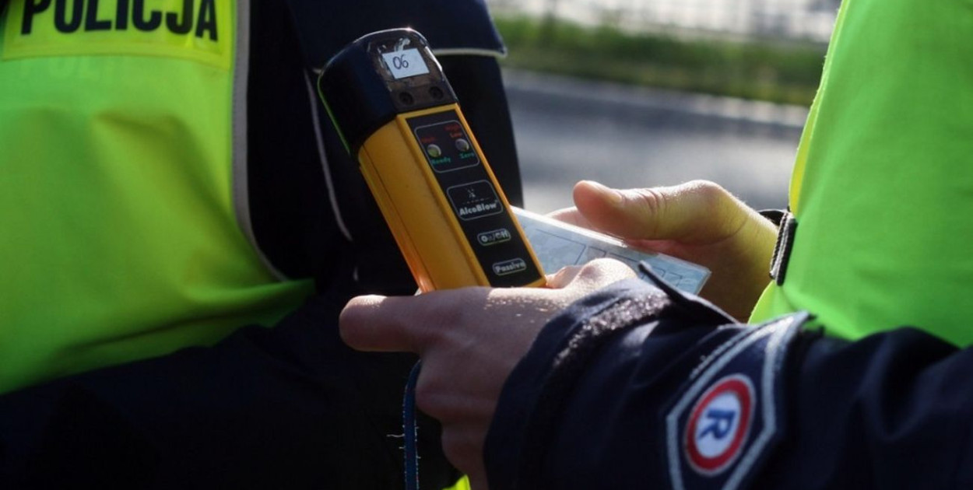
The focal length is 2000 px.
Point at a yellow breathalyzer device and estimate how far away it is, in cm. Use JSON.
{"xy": [425, 166], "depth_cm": 119.9}
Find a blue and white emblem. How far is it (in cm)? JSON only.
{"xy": [719, 425], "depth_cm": 103.0}
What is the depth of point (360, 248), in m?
1.55
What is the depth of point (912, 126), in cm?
105.4
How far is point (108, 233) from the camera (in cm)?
149.0
